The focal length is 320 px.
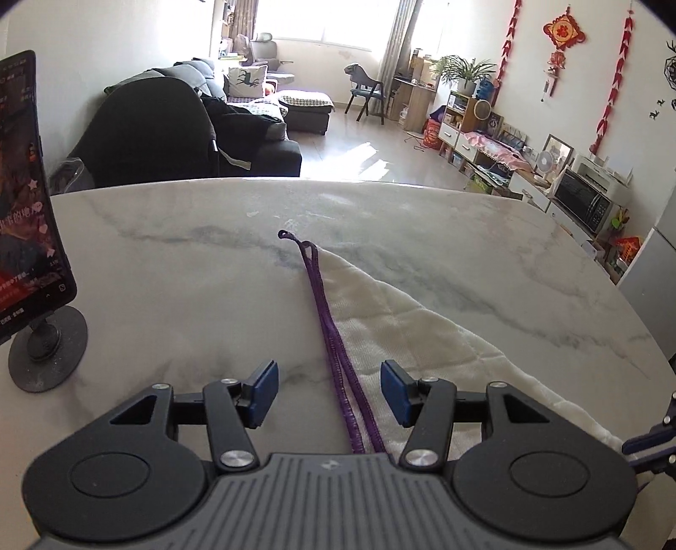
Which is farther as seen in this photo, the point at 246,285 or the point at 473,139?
the point at 473,139

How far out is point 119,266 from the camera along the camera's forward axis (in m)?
0.237

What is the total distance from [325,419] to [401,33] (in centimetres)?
512.6

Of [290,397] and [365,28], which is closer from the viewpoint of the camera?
[290,397]

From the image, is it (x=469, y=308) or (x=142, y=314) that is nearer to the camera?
(x=142, y=314)

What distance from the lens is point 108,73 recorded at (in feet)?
2.554

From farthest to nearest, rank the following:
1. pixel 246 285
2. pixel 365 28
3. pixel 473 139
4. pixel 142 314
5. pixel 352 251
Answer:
1. pixel 365 28
2. pixel 473 139
3. pixel 352 251
4. pixel 246 285
5. pixel 142 314

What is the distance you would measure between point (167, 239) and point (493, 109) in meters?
3.491

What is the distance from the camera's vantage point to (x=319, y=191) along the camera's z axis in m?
0.382

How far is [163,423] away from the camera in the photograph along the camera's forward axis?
68mm

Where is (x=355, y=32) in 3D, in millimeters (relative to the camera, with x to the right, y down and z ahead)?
(381, -3787, 3436)

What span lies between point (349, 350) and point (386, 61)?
16.283 ft

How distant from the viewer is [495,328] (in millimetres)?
255

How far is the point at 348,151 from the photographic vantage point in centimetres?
275.7

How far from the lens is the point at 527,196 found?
79.32 inches

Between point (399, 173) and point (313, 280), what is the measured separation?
8.476ft

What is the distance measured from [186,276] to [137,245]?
0.249 feet

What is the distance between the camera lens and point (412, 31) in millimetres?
3363

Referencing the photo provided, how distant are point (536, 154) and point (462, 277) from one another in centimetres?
275.5

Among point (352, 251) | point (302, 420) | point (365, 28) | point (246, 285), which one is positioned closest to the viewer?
point (302, 420)

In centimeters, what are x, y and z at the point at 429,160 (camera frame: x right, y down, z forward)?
(104.5, -137.6, 300.1)

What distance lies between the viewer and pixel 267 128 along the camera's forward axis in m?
1.020

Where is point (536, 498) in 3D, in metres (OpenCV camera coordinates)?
(0.039, 0.039, 0.040)
